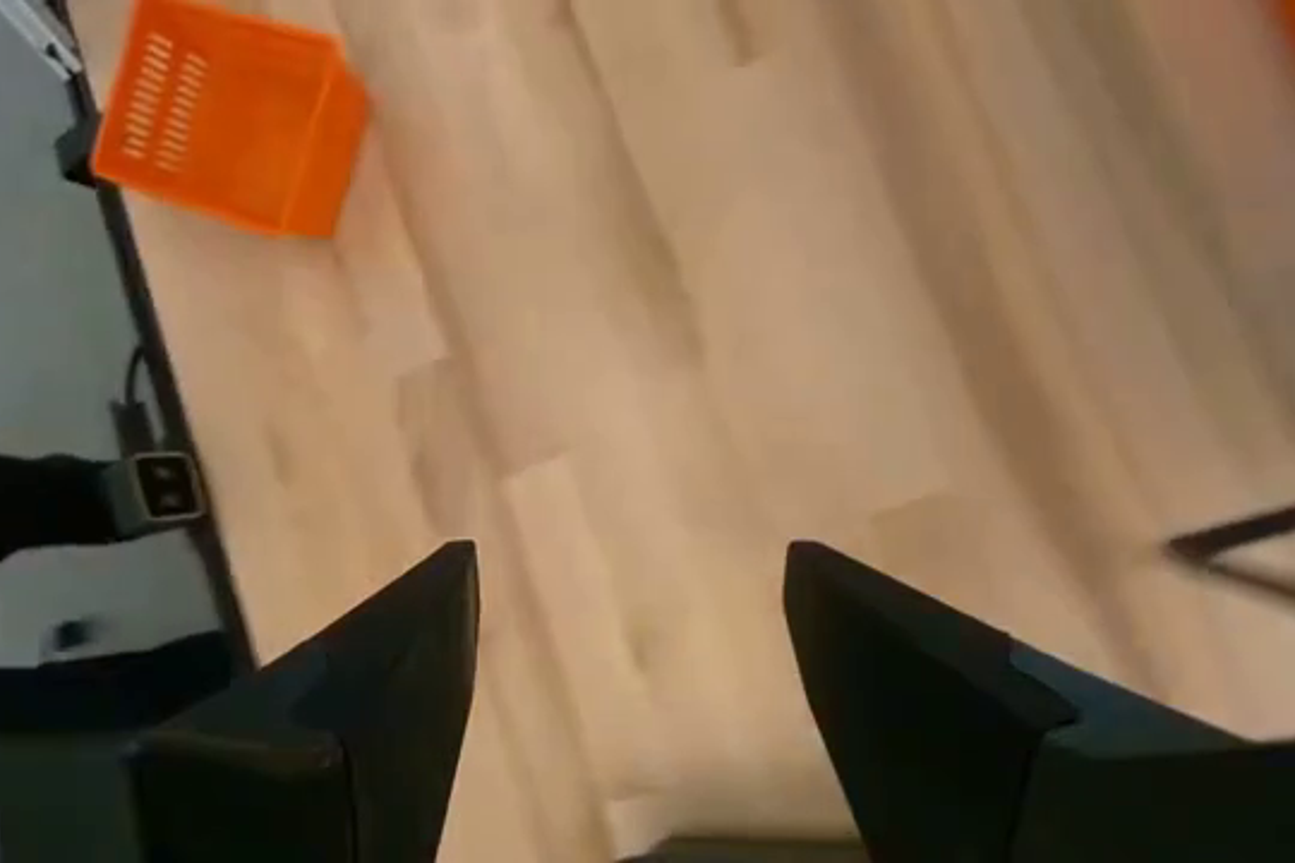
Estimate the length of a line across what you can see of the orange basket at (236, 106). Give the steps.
True size ≈ 15.7 cm
Edges: (114, 84), (355, 150)
Size in the image = √((355 - 114)² + (150 - 84)²) = 250 px
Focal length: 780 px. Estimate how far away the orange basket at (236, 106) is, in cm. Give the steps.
Distance = focal length × true size / size in the image = 780 × 15.7 / 250 = 49.0 cm
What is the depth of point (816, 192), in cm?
39.6
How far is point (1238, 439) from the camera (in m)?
0.34
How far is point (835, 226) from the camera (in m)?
0.39
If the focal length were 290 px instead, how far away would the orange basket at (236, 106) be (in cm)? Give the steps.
Distance = focal length × true size / size in the image = 290 × 15.7 / 250 = 18.2 cm
